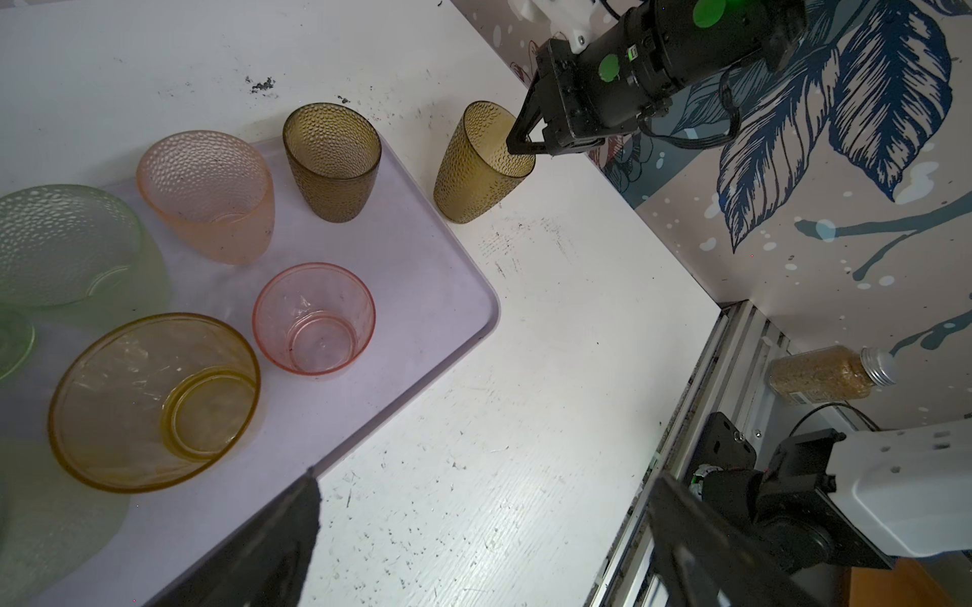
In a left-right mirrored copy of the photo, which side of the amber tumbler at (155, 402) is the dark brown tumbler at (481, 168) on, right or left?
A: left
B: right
A
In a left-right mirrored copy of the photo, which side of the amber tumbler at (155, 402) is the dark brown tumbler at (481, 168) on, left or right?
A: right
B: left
B
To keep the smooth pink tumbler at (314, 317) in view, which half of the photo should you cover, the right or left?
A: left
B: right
B
